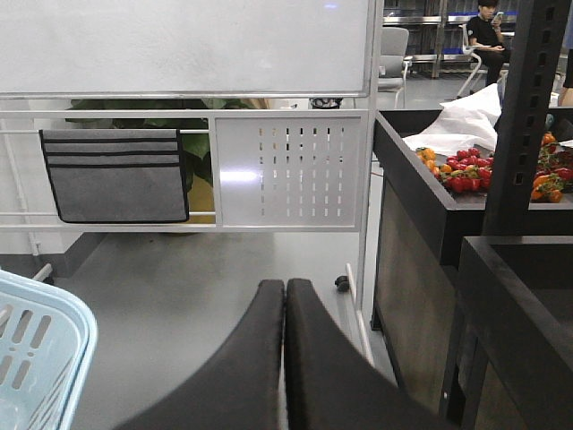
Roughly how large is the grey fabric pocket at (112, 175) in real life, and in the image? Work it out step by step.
Physical size ≈ 40.8 cm
Opposite edges: (50, 176), (185, 175)
Size in pixels = √((185 − 50)² + (176 − 175)²) = 135 px
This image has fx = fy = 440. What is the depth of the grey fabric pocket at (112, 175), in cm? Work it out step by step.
Distance from the camera = focal length × physical size ÷ size in pixels = 440 × 40.8 ÷ 135 = 133.0 cm
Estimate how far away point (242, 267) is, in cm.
200.2
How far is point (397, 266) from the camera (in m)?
1.22
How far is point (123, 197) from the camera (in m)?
1.36
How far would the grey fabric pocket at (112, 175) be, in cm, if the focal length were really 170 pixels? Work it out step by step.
Distance from the camera = focal length × physical size ÷ size in pixels = 170 × 40.8 ÷ 135 = 51.4 cm
